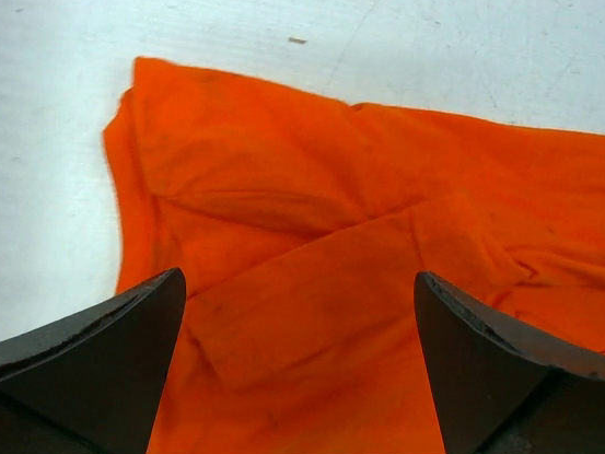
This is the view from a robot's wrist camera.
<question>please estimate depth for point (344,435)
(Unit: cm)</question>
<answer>Approx. 24.3 centimetres.</answer>
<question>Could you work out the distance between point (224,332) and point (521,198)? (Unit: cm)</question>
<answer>Approx. 19.5 centimetres.</answer>
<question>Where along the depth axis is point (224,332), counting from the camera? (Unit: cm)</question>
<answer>Approx. 22.6 centimetres.</answer>
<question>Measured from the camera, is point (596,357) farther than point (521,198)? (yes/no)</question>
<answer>No.</answer>
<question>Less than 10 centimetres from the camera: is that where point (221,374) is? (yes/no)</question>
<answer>No.</answer>
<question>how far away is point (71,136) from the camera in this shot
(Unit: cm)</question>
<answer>Approx. 24.3 centimetres.</answer>
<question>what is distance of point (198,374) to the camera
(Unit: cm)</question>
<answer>Approx. 22.8 centimetres.</answer>
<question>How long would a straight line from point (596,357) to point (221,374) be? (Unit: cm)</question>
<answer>Approx. 18.6 centimetres.</answer>
